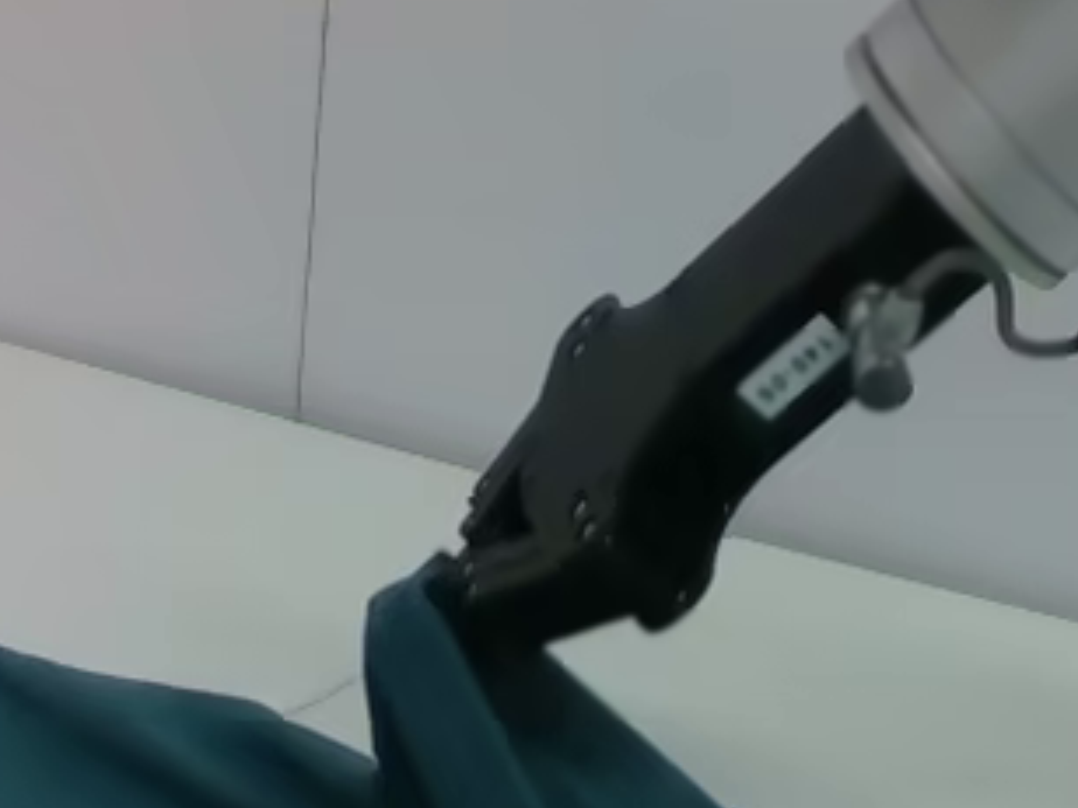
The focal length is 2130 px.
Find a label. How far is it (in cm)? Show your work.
Position in the image: (813, 351)
Edge pixels: (750, 408), (839, 330)
Apparent span = √((839 − 750)² + (408 − 330)²) = 118 px
True span ≈ 2.5 cm
Distance from the camera = focal length × true span ÷ apparent span = 2130 × 2.5 ÷ 118 = 45.1 cm
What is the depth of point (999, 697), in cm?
73.8
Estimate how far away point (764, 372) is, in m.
0.467
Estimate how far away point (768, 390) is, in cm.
46.9
